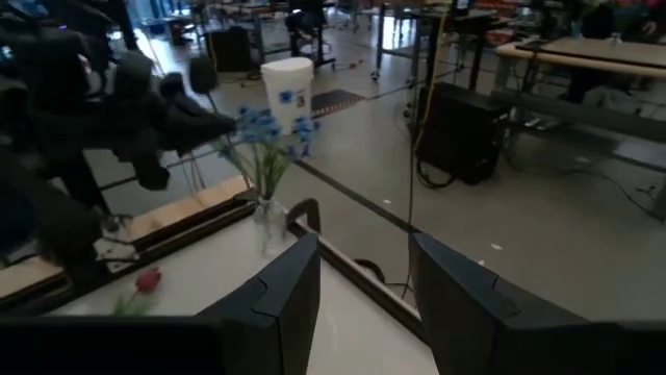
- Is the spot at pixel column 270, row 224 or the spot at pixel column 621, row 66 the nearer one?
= spot at pixel column 270, row 224
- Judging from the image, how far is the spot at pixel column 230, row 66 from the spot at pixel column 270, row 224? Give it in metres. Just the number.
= 4.73
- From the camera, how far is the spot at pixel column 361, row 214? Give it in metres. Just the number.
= 2.19
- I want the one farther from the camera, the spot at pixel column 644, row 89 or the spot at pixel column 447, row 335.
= spot at pixel column 644, row 89
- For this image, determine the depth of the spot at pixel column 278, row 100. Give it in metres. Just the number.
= 3.02
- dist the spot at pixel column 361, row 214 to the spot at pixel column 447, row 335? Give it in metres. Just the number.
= 2.12
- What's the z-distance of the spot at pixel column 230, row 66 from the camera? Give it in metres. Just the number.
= 4.82
